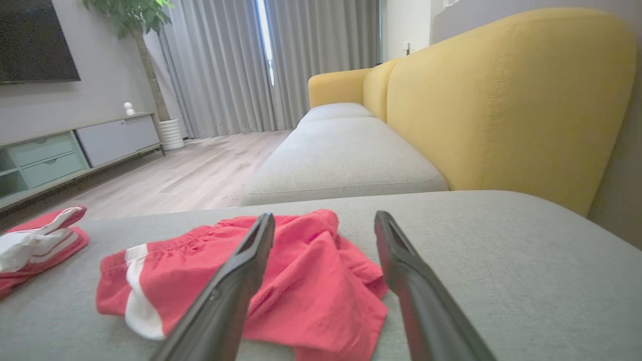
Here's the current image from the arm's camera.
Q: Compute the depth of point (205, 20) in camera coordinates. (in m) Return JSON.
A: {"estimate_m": 3.173}
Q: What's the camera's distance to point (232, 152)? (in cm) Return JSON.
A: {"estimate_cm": 260.8}
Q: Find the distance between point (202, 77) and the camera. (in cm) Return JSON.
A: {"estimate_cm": 345.9}
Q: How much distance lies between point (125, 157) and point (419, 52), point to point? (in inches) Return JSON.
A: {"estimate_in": 102.2}
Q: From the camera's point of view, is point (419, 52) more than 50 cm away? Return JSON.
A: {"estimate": true}
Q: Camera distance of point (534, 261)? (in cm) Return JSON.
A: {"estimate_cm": 25.9}
